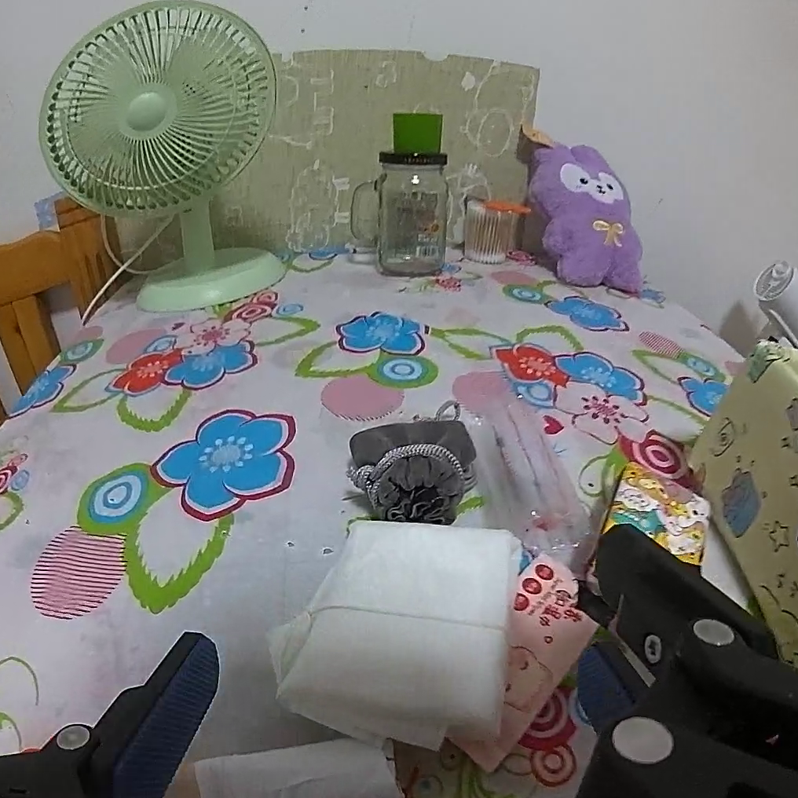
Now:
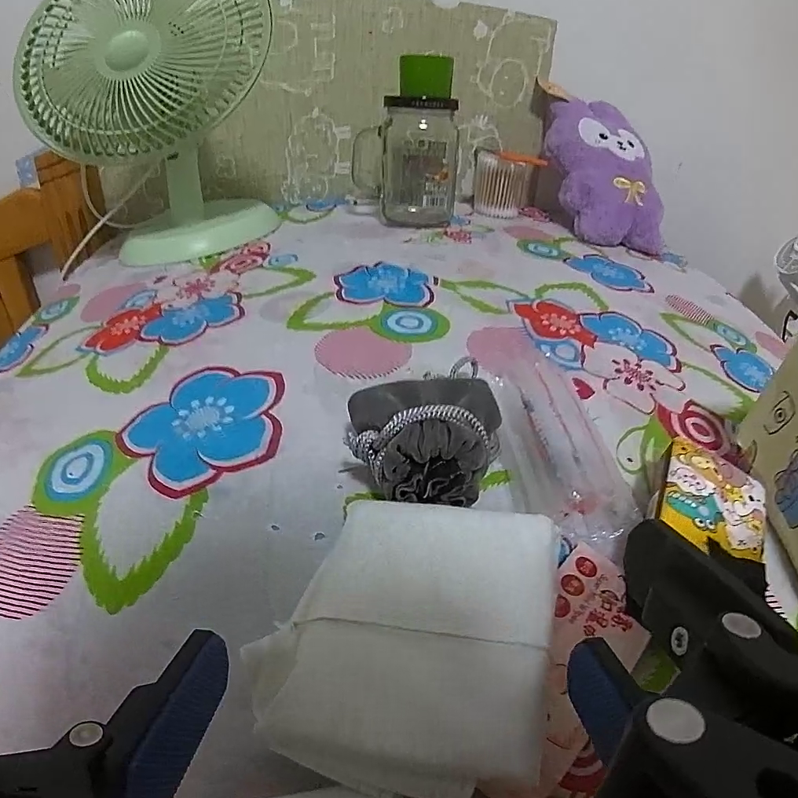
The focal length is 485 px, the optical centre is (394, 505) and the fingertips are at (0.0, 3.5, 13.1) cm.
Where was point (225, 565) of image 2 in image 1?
[250, 574]
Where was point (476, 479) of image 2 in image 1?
[453, 503]
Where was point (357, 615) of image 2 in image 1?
[356, 605]
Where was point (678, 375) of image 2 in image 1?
[643, 407]
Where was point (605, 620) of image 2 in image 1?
[558, 613]
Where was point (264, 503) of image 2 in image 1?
[281, 525]
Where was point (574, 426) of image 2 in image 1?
[537, 458]
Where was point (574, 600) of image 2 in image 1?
[533, 597]
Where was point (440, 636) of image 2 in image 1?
[421, 621]
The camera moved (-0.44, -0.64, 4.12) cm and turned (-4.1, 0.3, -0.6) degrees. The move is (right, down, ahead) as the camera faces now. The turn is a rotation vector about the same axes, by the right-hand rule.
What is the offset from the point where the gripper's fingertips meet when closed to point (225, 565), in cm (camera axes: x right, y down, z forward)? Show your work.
Match in image 1: (250, 574)
Lens distortion: small
Corrected for the turn = (250, 574) rotated by (4.1, -0.3, 0.6) degrees = (248, 537)
Shift in y = 537 - 565 = -28 px
Pixels from centre = 537 - 505 = 32 px
Depth = (focal length * move down - pixels from centre * move ahead) / shift = (485 * (-0.64) - 32 * 4.12) / (-28) = (-310.4 - 131.84) / (-28) = -442.24 / (-28) = 15.8 cm
Right of the camera ≈ -5.8 cm
Down from the camera ≈ 2.1 cm
Offset = (right, down, depth) - fingertips = (-5.8, 2.1, 15.8) - (0.0, 3.5, 13.1) = (-5.8, -1.4, 2.7) cm
Is that point where the fingertips would close? no
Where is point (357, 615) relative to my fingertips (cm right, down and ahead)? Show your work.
Match in image 1: (356, 605)
Lens distortion: small
Corrected for the turn = (356, 605) rotated by (4.1, -0.3, 0.6) degrees = (353, 569)
Shift in y = 569 - 615 = -46 px
Pixels from centre = 569 - 505 = 64 px
Depth = (focal length * move down - pixels from centre * move ahead) / shift = (485 * (-0.64) - 64 * 4.12) / (-46) = (-310.4 - 263.68) / (-46) = -574.08 / (-46) = 12.5 cm
Right of the camera = (x - centre x) * depth / focal length = (357 - 394) * 12.5 / 485 = -1.0 cm
Down from the camera = (y - centre y) * depth / focal length = (615 - 505) * 12.5 / 485 = 2.8 cm
Offset = (right, down, depth) - fingertips = (-1.0, 2.8, 12.5) - (0.0, 3.5, 13.1) = (-1.0, -0.7, -0.6) cm
Is that point where the fingertips would close? yes
